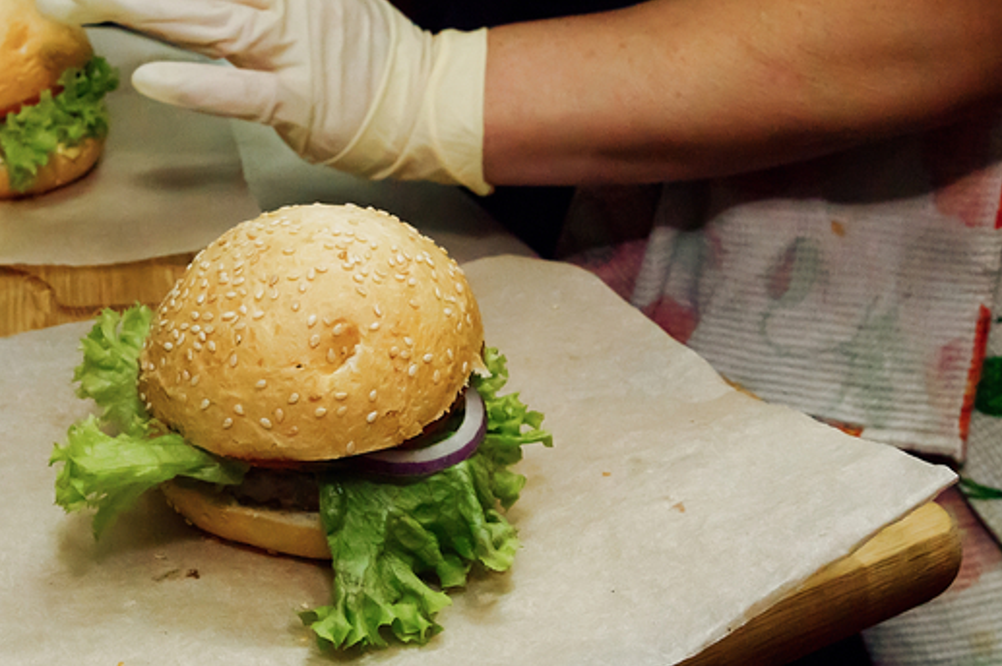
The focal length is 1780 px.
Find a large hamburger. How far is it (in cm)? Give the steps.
Location: (313, 415)
Endpoints: (99, 322), (514, 500)
Size in the image = √((514 - 99)² + (500 - 322)²) = 452 px
Real size ≈ 15.4 cm
Distance = focal length · real size / size in the image = 1780 · 15.4 / 452 = 60.6 cm
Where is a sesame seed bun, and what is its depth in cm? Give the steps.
Location: (311, 337)
Endpoints: (140, 372), (473, 306)
Size in the image = √((473 - 140)² + (372 - 306)²) = 339 px
Real size ≈ 11.6 cm
Distance = focal length · real size / size in the image = 1780 · 11.6 / 339 = 60.9 cm
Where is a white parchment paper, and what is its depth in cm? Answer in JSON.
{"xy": [221, 622], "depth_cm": 58.3}
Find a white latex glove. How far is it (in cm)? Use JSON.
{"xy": [287, 51], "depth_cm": 75.5}
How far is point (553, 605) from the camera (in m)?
0.585
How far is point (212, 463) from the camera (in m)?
0.613
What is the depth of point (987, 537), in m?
0.727
